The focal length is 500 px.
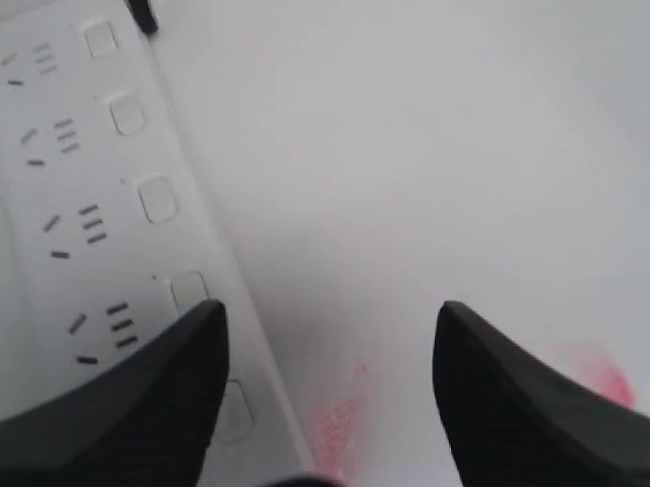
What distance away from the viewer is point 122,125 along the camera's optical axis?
205 millimetres

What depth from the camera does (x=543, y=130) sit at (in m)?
0.223

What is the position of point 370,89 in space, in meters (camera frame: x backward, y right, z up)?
(-0.235, 0.022, 0.063)

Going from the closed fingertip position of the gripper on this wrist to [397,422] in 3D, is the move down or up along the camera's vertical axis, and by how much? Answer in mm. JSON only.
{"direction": "down", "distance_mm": 40}

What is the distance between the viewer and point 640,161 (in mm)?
216

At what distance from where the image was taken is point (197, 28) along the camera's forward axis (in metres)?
0.252

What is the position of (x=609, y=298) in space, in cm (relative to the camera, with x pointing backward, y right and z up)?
(-19.6, 11.1, -2.9)

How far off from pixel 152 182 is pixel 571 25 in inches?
8.14

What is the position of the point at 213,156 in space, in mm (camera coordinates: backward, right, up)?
(-226, -50, 30)

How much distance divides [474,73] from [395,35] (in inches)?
1.69

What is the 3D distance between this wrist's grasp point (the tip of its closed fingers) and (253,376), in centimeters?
5.7

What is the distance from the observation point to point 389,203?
215 mm

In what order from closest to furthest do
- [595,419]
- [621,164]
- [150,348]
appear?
[595,419] → [150,348] → [621,164]

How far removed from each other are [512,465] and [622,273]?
0.152 m

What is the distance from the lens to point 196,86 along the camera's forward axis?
9.43 inches

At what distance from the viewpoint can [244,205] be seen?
21.8cm

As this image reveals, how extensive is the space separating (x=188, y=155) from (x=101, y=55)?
0.195 feet

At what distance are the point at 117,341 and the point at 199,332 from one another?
90mm

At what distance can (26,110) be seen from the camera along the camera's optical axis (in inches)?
8.21

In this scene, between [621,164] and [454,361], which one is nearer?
[454,361]

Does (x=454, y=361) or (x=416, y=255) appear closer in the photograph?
(x=454, y=361)

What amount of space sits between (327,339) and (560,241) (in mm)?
102

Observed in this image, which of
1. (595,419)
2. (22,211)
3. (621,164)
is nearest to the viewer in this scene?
(595,419)

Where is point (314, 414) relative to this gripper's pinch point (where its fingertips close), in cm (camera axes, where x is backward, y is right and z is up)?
(-6.7, -0.5, -3.8)

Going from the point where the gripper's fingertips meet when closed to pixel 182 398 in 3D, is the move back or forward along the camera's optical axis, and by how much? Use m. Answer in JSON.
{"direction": "back", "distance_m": 0.030}

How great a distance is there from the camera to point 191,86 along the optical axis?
0.240 metres

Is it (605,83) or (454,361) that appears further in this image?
(605,83)
